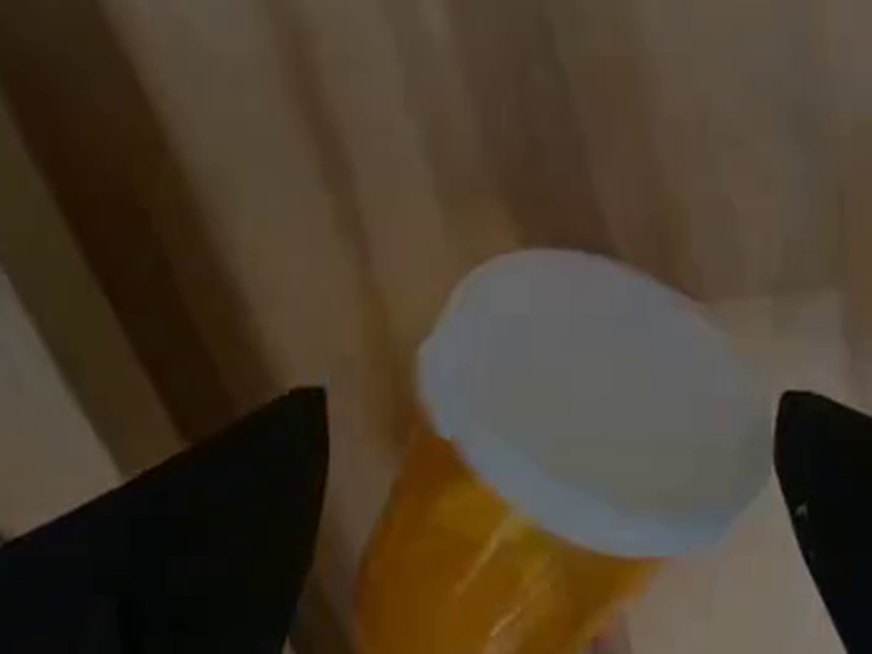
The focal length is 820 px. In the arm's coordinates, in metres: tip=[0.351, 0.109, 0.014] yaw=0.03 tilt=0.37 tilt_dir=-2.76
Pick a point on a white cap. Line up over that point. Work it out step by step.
White cap: at (551, 471)
Going straight down, the gripper lands at: (570, 436)
Gap right in the image ≈ 0.002 m
Gap up in the image ≈ 0.007 m (measured parallel to the ground, though from here the point appears below the landing spot)
Image right, in the arm's axes = (cos(yaw), sin(yaw)) = (cos(0.03), sin(0.03)) = (1.000, 0.030)
Image up, in the arm's axes = (-sin(yaw), cos(yaw)) = (-0.030, 1.000)
Move = gap right × image right + gap up × image up = 0.002 × (1.000, 0.030) + 0.007 × (-0.030, 1.000) = (0.002, 0.007) m
New position = tip + move = (0.351, 0.109) + (0.002, 0.007) = (0.353, 0.116) m
Distance to move = √(0.002² + 0.007²) = 0.007 m
Lined up before moving (within 0.02 m)? 0.007 < 0.02, so yes
